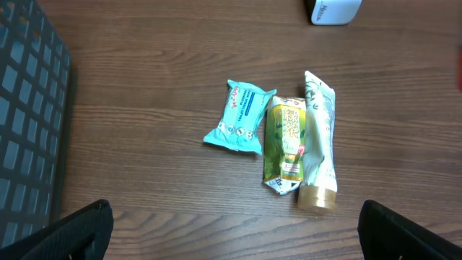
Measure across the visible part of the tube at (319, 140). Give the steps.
Physical size ≈ 20.2 cm
Endpoints: (316, 212), (323, 82)
Size in pixels = sqrt((323 - 316)^2 + (212 - 82)^2) = 130 px
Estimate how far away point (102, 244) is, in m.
0.089
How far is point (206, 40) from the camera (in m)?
0.452
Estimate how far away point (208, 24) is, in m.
0.468
